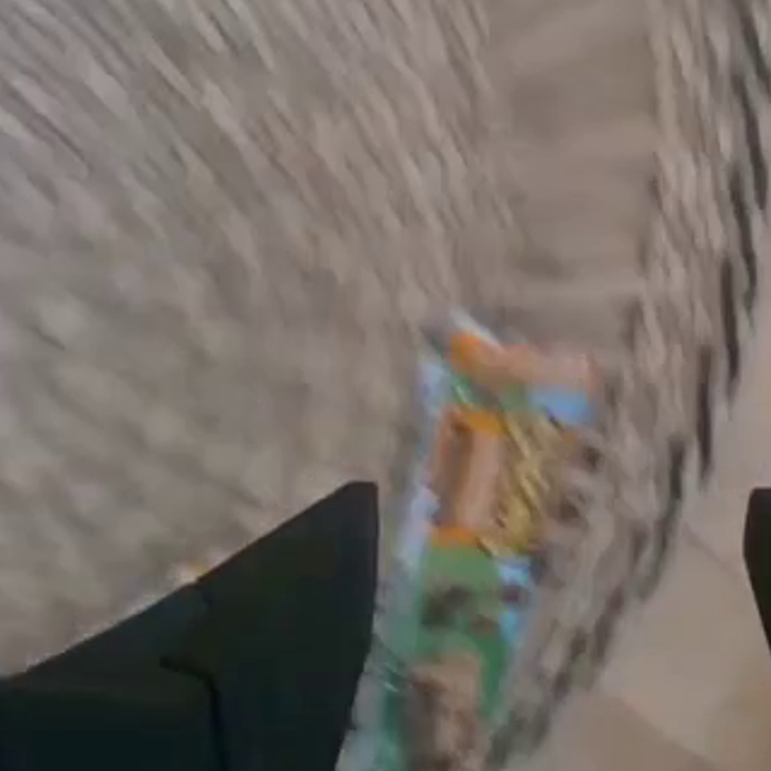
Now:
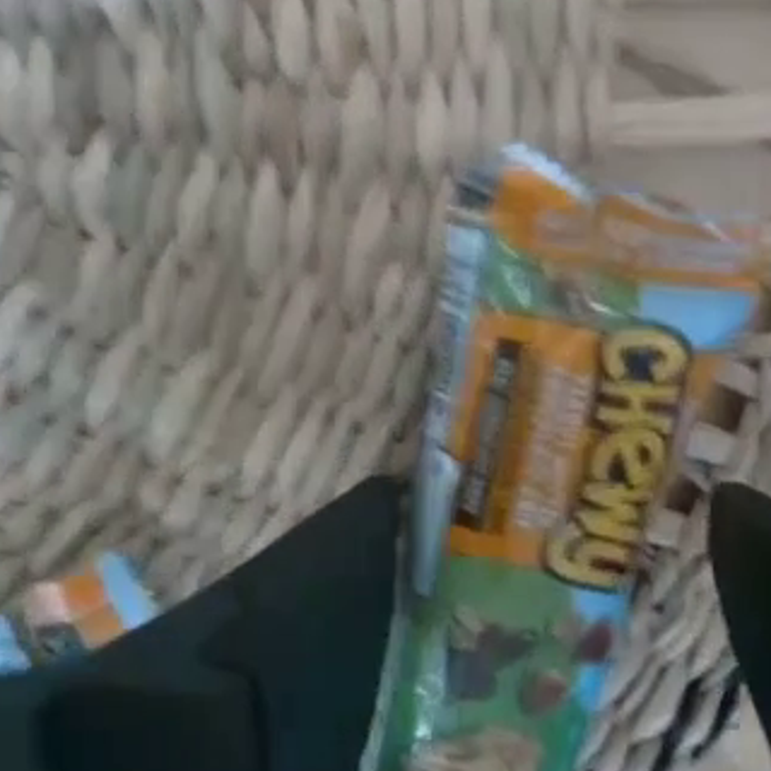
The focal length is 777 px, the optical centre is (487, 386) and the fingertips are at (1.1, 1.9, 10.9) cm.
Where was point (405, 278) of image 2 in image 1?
[396, 390]
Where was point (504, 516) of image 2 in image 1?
[463, 518]
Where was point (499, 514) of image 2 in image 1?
[460, 516]
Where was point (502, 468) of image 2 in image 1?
[461, 491]
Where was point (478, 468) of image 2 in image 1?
[447, 491]
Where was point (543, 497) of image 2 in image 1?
[484, 506]
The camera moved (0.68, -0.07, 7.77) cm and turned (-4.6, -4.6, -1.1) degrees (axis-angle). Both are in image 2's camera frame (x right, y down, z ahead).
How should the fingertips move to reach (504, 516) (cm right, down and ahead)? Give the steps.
Match in image 1: (463, 518)
Lens distortion: small
With the camera's turn undone = (463, 518) rotated by (4.6, 4.6, 1.1) degrees = (523, 455)
Disparity in y = 455 − 516 = -61 px
Pixels from centre = 455 − 386 = 69 px
Depth = (focal length × move down − pixels from centre × move ahead) ÷ disparity = (777 × (-0.07) − 69 × 7.77) ÷ (-61) = (-54.39 − 536.13) ÷ (-61) = -590.52 ÷ (-61) = 9.7 cm
Right of the camera = (x − centre x) × depth ÷ focal length = (504 − 487) × 9.7 ÷ 777 = 0.2 cm
Down from the camera = (y − centre y) × depth ÷ focal length = (516 − 386) × 9.7 ÷ 777 = 1.6 cm
Offset = (right, down, depth) − fingertips = (0.2, 1.6, 9.7) − (1.1, 1.9, 10.9) = (-0.9, -0.3, -1.2) cm
Would the fingertips close on that exact spot? yes
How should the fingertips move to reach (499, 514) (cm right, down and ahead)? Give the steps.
Match in image 1: (460, 516)
Lens distortion: small
With the camera's turn undone = (460, 516) rotated by (4.6, 4.6, 1.1) degrees = (521, 453)
Disparity in y = 453 − 514 = -61 px
Pixels from centre = 453 − 386 = 67 px
Depth = (focal length × move down − pixels from centre × move ahead) ÷ disparity = (777 × (-0.07) − 67 × 7.77) ÷ (-61) = (-54.39 − 520.59) ÷ (-61) = -574.98 ÷ (-61) = 9.4 cm
Right of the camera = (x − centre x) × depth ÷ focal length = (499 − 487) × 9.4 ÷ 777 = 0.1 cm
Down from the camera = (y − centre y) × depth ÷ focal length = (514 − 386) × 9.4 ÷ 777 = 1.5 cm
Offset = (right, down, depth) − fingertips = (0.1, 1.5, 9.4) − (1.1, 1.9, 10.9) = (-1.0, -0.4, -1.5) cm
Would the fingertips close on that exact spot? yes
